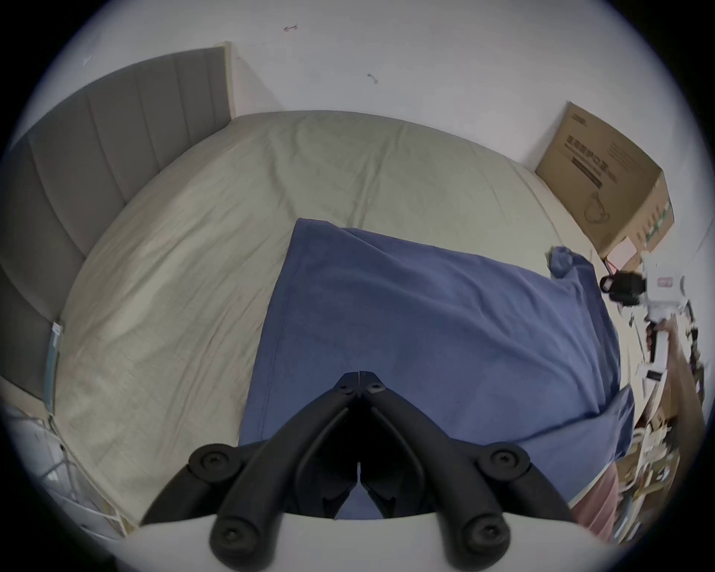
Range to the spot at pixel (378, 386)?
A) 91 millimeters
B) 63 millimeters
A)
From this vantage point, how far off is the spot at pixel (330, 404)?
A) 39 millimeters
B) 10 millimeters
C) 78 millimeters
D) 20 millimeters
C)
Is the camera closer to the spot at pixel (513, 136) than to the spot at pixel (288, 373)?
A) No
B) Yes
A)
